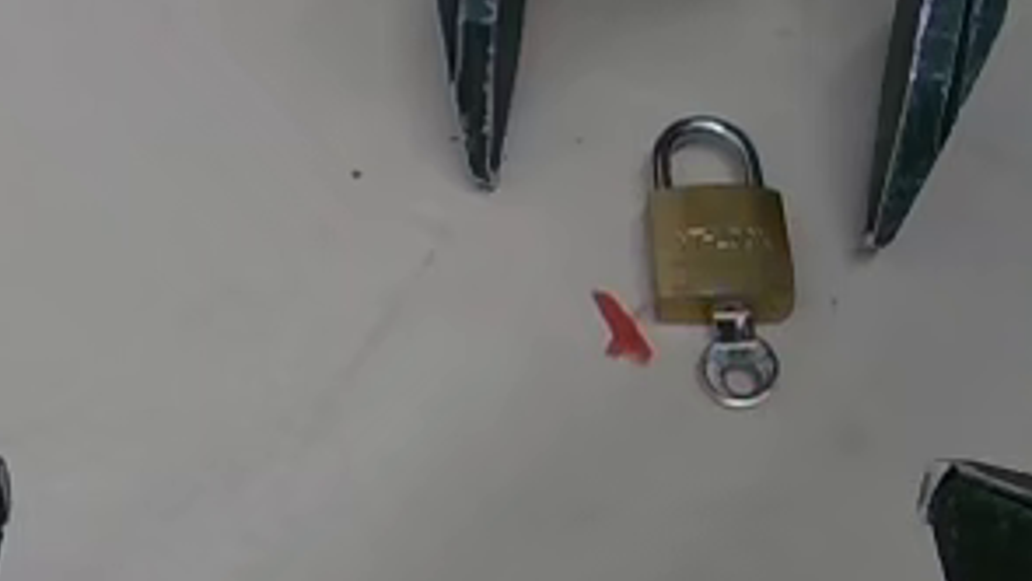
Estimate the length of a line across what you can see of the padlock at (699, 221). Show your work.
Real span ~ 2.2 cm
Edges: (653, 225), (785, 216)
Span in pixels = sqrt((785 - 653)**2 + (225 - 216)**2) = 132 px
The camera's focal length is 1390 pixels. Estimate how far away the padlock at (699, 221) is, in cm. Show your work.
Distance from the camera = focal length * real span / span in pixels = 1390 * 2.2 / 132 = 23.2 cm
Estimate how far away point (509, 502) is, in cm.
21.5
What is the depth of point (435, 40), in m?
0.26
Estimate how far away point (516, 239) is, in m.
0.24
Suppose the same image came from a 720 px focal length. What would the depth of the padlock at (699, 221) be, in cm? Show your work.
Distance from the camera = focal length * real span / span in pixels = 720 * 2.2 / 132 = 12.0 cm
